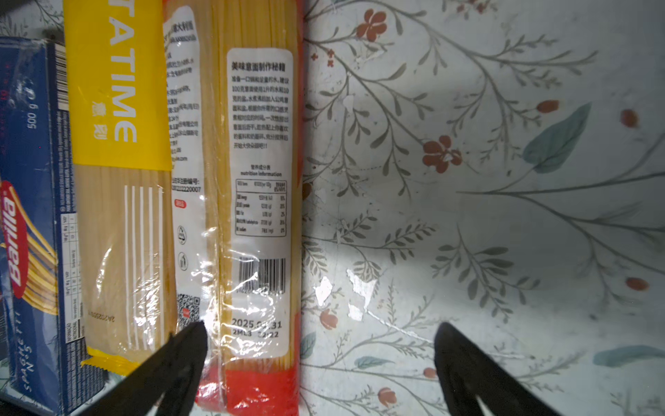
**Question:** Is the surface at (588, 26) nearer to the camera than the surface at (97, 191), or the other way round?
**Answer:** The surface at (588, 26).

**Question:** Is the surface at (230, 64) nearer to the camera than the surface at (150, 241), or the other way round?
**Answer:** The surface at (230, 64).

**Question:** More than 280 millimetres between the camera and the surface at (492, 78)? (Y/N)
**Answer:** N.

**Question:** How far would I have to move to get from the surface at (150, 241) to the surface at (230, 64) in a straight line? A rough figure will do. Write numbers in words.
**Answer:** One hundred eighteen millimetres.

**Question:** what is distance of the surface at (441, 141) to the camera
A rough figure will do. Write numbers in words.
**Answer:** One hundred twenty-three millimetres.

